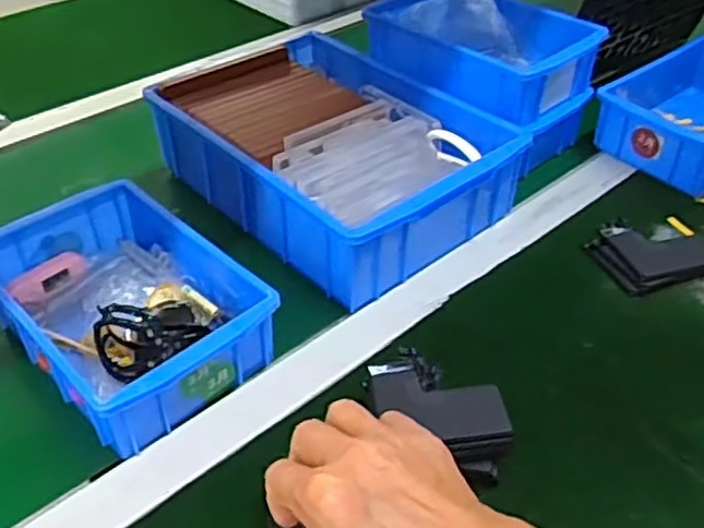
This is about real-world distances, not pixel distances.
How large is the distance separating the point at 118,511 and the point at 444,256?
0.312 metres

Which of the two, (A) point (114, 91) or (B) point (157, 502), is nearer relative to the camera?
(B) point (157, 502)

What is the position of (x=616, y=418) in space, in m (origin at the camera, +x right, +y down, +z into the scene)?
(0.173, 0.101, 0.475)

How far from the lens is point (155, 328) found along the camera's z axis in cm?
47.4

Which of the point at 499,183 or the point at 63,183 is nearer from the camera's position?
the point at 499,183

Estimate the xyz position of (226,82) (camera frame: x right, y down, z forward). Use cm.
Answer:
(-11.8, -17.1, 68.0)

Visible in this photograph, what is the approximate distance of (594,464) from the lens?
0.456 m

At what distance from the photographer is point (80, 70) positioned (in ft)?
2.874

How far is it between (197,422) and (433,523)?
0.718 ft

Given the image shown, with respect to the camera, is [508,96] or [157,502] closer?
[157,502]

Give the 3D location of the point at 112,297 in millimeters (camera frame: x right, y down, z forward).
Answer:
(-178, 25, 546)

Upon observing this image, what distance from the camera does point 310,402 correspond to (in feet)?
1.556

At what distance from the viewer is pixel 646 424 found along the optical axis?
469 millimetres

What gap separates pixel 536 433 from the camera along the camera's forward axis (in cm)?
47.5

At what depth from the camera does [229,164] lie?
1.936 feet

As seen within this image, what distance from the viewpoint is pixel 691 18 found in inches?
34.98

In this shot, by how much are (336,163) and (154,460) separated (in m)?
0.255

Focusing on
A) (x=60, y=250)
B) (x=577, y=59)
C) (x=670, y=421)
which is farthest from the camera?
(x=577, y=59)

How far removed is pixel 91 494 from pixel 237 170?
26.9 centimetres

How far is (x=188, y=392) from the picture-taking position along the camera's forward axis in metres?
0.462

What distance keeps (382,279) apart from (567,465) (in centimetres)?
18.7

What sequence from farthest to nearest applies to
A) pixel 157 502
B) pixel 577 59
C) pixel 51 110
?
pixel 51 110 → pixel 577 59 → pixel 157 502
